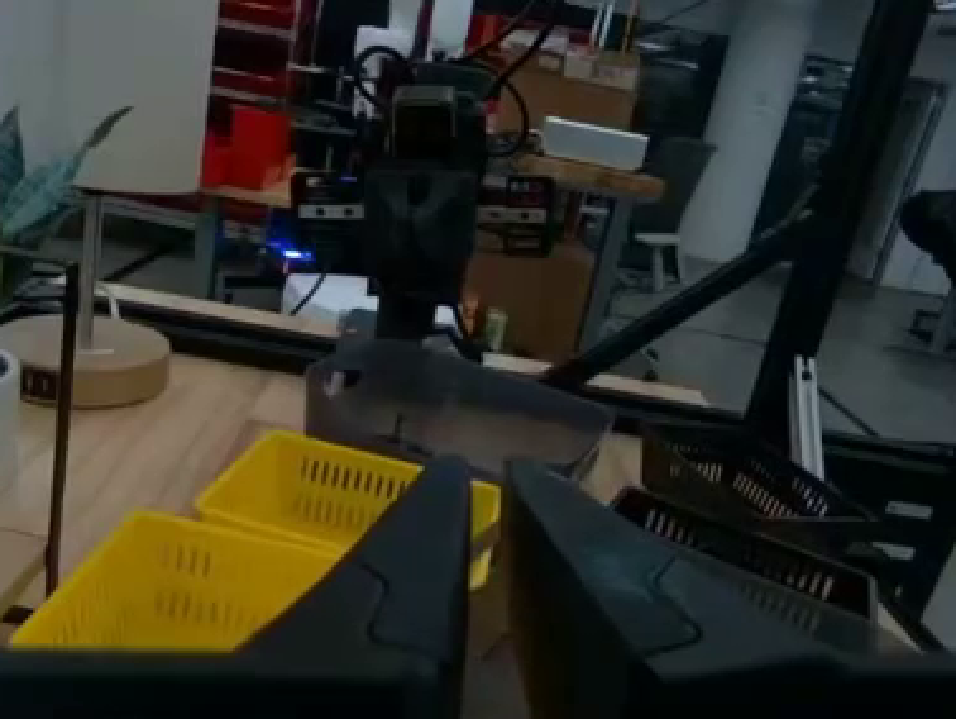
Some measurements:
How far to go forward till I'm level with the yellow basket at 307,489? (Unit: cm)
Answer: 36.9cm along the approach axis.
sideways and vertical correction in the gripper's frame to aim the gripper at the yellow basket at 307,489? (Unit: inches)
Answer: Go 3.4in to the left and 8.0in down.
